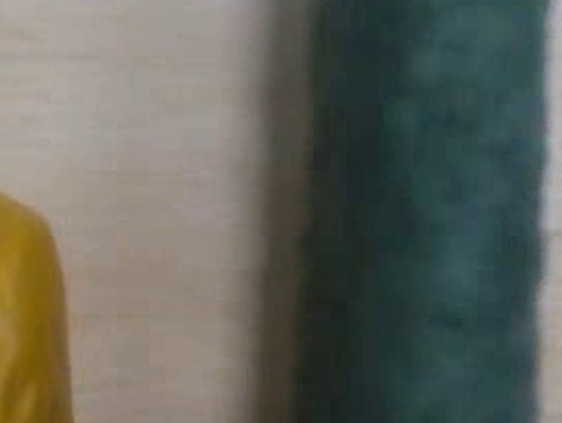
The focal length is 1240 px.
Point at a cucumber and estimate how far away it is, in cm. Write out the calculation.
Location: (423, 251)
Opposite edges: (304, 252), (541, 266)
Span in the image = √((541 - 304)² + (266 - 252)²) = 237 px
Physical span ≈ 3.7 cm
Distance = focal length × physical span / span in the image = 1240 × 3.7 / 237 = 19.4 cm
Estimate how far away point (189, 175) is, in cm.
21.6
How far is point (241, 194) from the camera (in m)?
0.22
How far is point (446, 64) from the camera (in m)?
0.18
